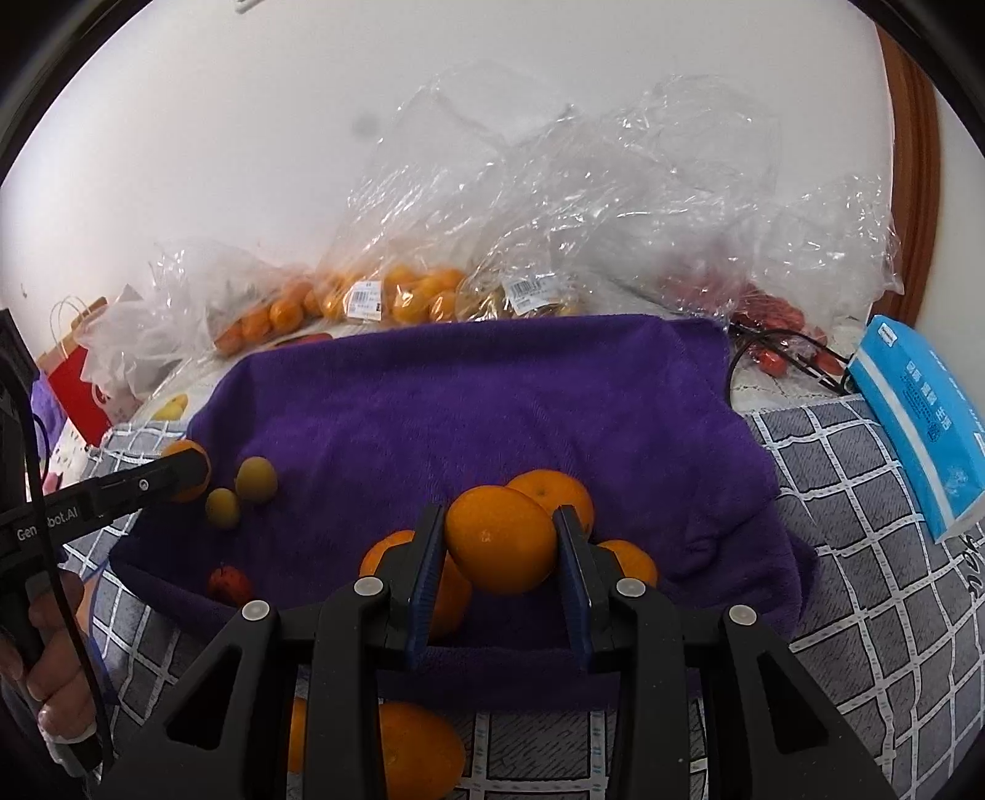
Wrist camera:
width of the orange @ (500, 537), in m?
0.031 metres
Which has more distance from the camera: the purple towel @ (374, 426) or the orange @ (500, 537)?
The purple towel
